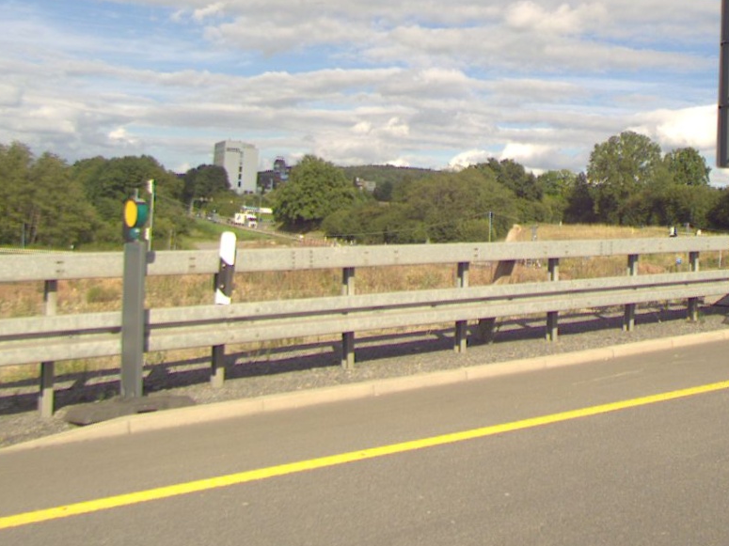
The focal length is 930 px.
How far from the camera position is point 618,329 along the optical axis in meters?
10.7

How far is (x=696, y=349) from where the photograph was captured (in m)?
9.77

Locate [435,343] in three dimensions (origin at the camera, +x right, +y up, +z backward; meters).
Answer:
(0.76, -0.71, -9.84)

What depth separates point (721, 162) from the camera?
47.6 ft

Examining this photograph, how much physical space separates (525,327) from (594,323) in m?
0.97

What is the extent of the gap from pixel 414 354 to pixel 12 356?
376 centimetres

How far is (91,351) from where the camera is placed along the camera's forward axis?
274 inches

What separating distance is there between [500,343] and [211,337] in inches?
137

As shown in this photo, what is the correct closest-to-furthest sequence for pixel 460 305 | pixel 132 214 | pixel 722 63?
pixel 132 214 < pixel 460 305 < pixel 722 63

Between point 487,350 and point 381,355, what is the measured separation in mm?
1111

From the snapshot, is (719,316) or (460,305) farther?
(719,316)

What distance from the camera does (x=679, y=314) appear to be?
11.9 m

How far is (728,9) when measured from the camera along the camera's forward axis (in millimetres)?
14338

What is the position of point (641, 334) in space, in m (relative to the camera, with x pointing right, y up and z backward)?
(3.17, -0.68, -10.41)

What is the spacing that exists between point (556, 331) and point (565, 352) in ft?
4.05

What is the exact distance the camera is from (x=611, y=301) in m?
10.1

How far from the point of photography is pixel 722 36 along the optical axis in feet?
46.8

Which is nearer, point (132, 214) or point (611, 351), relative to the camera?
point (132, 214)

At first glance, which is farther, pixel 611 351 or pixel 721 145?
pixel 721 145

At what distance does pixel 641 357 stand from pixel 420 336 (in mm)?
2414

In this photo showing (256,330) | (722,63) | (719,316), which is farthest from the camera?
(722,63)

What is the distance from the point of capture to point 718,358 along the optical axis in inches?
357

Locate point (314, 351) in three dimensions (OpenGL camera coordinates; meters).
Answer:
(-0.47, -0.74, -9.61)
